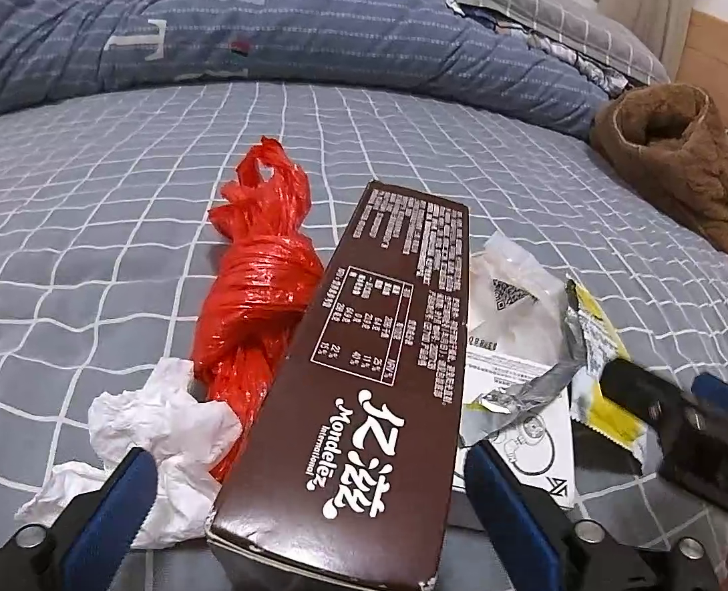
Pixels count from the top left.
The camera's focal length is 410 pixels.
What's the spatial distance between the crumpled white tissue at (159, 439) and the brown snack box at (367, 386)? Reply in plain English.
From the crumpled white tissue at (159, 439) to the brown snack box at (367, 386) it is 81 millimetres.
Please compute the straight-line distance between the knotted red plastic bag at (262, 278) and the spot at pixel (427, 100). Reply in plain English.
The spot at pixel (427, 100) lies at a distance from the knotted red plastic bag at (262, 278) of about 726 millimetres.
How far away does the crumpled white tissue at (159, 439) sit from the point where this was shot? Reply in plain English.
From the lens, the crumpled white tissue at (159, 439) is about 120 millimetres away.
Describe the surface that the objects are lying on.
A bed with grey-blue checked bedding
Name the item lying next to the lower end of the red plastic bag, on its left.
A crumpled white tissue
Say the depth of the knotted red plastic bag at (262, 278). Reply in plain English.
From where the picture was taken, the knotted red plastic bag at (262, 278) is about 168 millimetres away.
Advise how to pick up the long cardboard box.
Grip it gently across its narrow width so the cardboard isn't crushed.
